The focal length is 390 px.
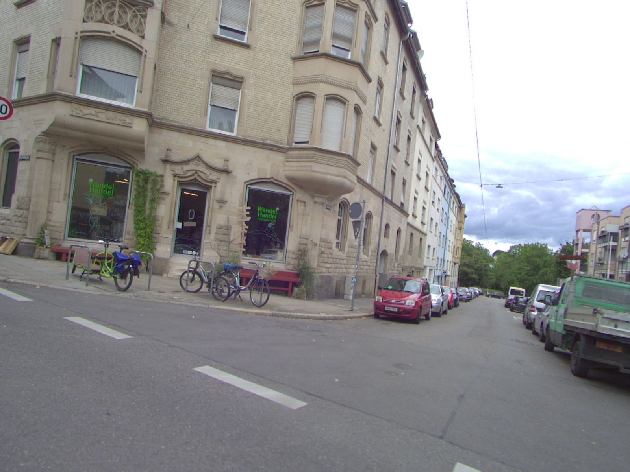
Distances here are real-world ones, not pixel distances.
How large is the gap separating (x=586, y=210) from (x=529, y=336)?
42.2m

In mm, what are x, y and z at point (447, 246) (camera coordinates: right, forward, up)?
(19683, 57602, -1479)

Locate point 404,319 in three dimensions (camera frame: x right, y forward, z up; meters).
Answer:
(3.28, 13.99, -2.91)

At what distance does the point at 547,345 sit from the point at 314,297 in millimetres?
7820

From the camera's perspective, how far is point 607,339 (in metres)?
6.97

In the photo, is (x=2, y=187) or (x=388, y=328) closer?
(x=388, y=328)

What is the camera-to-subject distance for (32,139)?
41.3 feet

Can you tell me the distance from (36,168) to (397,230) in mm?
20671

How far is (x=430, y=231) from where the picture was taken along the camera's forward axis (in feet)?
134

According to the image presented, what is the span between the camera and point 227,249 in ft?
47.0

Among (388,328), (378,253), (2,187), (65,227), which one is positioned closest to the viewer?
(388,328)

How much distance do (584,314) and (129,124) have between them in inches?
521

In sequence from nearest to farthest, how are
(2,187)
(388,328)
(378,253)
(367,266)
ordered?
(388,328) < (2,187) < (367,266) < (378,253)

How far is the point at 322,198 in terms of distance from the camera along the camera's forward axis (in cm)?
1528

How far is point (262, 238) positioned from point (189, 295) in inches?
429

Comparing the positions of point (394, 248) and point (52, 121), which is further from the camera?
point (394, 248)

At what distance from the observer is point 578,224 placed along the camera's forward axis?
49495mm

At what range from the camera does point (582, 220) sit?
47.8 metres

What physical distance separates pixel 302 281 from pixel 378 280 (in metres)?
9.67

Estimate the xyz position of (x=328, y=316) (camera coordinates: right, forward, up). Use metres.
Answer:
(0.39, 10.94, -2.19)

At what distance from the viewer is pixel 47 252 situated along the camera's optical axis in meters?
12.0

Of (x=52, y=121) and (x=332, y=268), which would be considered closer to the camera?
(x=52, y=121)

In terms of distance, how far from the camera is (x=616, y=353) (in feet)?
22.2
